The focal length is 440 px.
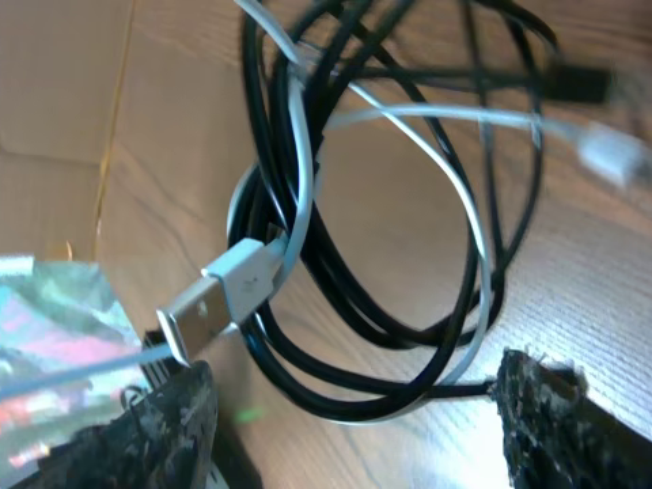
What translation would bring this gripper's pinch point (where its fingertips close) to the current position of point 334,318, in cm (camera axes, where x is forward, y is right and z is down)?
(28.4, 0.4, 2.9)

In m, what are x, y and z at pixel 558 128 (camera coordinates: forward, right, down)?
(0.242, 0.132, -0.066)

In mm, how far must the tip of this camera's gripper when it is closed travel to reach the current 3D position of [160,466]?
38

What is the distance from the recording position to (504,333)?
0.27 m

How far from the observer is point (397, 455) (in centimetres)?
32.7

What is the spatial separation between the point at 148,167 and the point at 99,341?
1.788 ft

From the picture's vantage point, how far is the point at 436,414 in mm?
301

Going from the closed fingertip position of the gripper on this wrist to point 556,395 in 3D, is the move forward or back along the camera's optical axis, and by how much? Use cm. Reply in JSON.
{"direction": "back", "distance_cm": 2.3}

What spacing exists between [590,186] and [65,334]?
1.06 meters

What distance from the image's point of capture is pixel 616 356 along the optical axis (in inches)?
8.64

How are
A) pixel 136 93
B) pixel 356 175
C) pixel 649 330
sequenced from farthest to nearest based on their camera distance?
pixel 136 93, pixel 356 175, pixel 649 330

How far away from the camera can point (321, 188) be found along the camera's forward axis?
0.40 m

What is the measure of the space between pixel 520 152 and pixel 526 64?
53 mm

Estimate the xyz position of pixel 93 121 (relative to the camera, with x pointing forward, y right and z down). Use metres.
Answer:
(0.817, -0.424, -0.224)

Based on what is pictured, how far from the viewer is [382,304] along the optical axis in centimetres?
33.8

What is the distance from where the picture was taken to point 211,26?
55.6cm

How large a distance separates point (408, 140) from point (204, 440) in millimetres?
271

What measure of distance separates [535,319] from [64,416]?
3.671 ft

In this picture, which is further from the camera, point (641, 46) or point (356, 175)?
point (356, 175)

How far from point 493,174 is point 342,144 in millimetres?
143

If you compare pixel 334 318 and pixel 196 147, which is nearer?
pixel 334 318

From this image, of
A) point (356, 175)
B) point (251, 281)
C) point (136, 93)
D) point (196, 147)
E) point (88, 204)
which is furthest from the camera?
point (88, 204)

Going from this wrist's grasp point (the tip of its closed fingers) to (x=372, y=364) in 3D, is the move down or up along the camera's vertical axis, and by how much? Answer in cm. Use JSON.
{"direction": "down", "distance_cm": 6.0}

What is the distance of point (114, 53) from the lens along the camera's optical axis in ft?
2.58

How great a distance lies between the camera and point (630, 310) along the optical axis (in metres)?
0.21

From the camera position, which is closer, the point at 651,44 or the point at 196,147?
the point at 651,44

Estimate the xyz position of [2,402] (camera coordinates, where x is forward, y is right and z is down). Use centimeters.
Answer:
(96.0, -68.7, 33.6)
